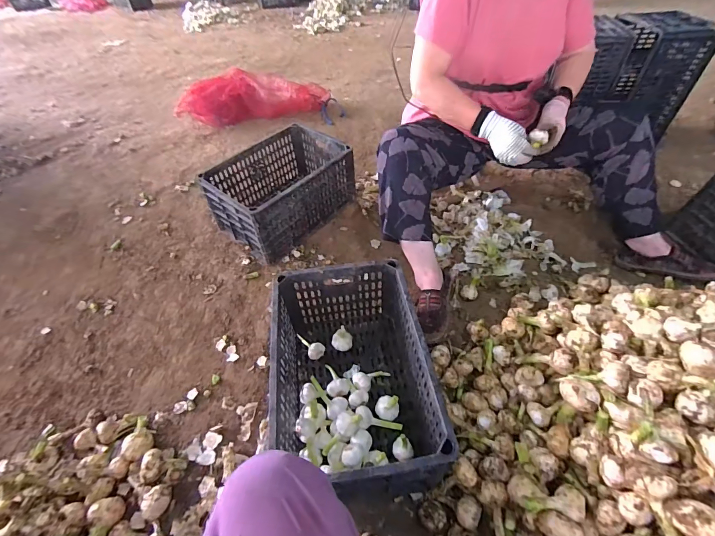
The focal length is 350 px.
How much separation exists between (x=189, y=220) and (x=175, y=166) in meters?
0.36

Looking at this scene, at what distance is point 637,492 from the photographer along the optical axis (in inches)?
20.08

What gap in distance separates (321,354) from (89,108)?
2.09m

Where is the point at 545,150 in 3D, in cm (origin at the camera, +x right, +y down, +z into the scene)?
(48.5, -30.4, 89.2)

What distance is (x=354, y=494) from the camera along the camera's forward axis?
651mm

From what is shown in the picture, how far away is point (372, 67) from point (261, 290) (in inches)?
70.03

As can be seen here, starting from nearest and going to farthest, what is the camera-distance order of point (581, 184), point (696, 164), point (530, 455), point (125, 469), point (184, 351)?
point (530, 455), point (125, 469), point (184, 351), point (581, 184), point (696, 164)

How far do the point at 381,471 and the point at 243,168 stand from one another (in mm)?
996

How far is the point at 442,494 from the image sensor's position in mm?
657

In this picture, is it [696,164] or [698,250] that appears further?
[696,164]

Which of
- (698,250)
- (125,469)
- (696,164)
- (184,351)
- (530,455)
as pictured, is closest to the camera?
(530,455)

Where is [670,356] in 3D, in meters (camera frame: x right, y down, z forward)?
(0.565, 0.161, 0.624)

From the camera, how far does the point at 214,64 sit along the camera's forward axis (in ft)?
7.86

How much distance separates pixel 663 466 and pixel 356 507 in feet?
1.65

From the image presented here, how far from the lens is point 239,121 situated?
1781mm

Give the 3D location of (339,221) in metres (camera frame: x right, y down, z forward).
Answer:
(-0.066, -0.165, 1.231)

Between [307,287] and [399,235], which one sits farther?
[399,235]

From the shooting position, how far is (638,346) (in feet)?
2.21

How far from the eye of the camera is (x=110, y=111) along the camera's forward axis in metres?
1.90

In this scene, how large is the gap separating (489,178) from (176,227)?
47.20 inches

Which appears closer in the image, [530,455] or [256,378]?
[530,455]

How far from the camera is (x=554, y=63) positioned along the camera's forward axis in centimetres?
92.2

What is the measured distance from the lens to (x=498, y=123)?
861 mm
